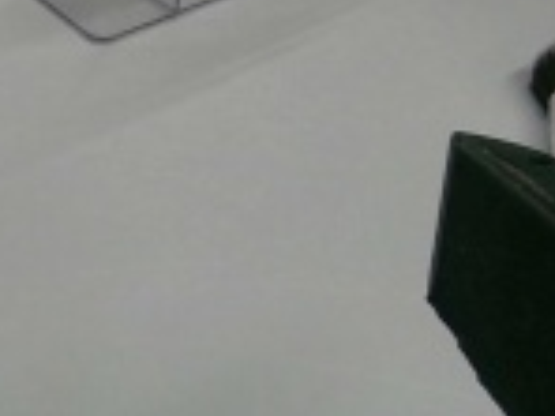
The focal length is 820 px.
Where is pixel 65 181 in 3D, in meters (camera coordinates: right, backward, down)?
(-0.070, -0.264, -0.008)

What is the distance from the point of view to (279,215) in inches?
10.85

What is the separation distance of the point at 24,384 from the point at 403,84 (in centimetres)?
20.5

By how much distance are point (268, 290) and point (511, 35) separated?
0.205 meters

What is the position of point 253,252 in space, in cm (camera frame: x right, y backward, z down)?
(-0.9, -26.1, 1.4)

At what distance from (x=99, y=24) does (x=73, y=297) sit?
13.6 centimetres

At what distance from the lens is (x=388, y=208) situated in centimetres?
29.1

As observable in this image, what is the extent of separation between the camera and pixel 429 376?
9.58 inches

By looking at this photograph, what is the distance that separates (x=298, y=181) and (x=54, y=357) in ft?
0.364

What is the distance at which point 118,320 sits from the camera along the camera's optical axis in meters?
0.230

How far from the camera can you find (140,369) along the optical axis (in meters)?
0.221

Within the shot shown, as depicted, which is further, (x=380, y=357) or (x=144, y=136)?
(x=144, y=136)

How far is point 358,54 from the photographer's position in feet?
1.171

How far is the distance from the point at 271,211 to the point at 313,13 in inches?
5.26

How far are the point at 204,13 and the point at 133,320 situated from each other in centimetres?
17.2

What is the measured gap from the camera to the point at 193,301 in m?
0.242

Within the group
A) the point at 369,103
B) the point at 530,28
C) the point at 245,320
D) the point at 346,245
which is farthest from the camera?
the point at 530,28

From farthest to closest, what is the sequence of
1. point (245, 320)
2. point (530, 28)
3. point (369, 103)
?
point (530, 28), point (369, 103), point (245, 320)

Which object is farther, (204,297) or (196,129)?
(196,129)

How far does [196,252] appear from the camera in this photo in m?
0.256

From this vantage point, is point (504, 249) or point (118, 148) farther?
point (118, 148)

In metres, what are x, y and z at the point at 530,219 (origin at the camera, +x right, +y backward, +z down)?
(0.025, -0.089, 0.001)

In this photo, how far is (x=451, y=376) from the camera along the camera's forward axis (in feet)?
0.805
